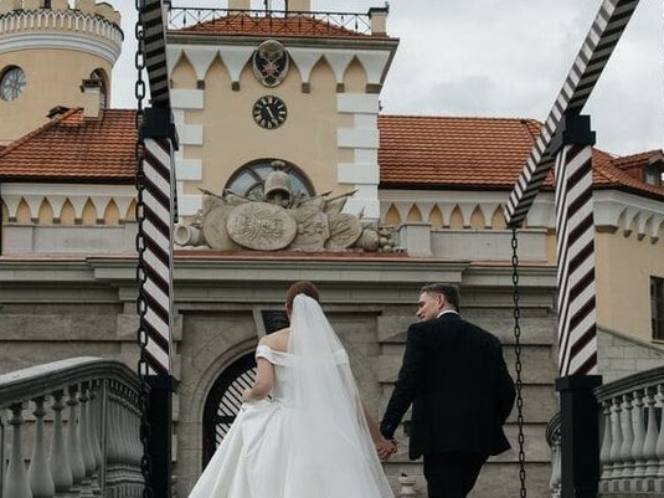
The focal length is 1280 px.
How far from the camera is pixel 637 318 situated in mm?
36981

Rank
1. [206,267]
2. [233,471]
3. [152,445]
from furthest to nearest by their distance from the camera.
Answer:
[206,267], [152,445], [233,471]

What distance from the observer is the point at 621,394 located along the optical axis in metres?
13.4

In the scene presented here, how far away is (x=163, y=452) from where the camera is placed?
1290cm

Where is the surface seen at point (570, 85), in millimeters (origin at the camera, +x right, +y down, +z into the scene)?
(2605, -1788, 14099)

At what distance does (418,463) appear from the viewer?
19.6 m

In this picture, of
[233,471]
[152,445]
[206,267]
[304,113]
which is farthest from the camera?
[304,113]

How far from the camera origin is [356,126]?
3455 cm

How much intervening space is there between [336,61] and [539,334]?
15.9m

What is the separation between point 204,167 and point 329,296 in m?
14.8

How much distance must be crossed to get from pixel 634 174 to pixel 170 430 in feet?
98.1

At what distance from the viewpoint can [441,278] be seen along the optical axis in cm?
1953

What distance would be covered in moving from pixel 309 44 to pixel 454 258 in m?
15.0

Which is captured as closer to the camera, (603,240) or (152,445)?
(152,445)

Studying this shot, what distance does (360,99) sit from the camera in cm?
3470

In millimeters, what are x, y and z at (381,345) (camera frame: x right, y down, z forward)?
(757, 1475, 19515)

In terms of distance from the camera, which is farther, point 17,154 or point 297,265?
point 17,154

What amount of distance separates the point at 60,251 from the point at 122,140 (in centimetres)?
1795

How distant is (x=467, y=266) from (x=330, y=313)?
7.26 ft

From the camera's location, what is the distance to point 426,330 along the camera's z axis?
7935 millimetres

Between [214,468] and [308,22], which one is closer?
[214,468]

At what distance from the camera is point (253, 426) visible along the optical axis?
774cm

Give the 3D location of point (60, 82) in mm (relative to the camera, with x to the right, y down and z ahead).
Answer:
(-10865, -6638, 51747)
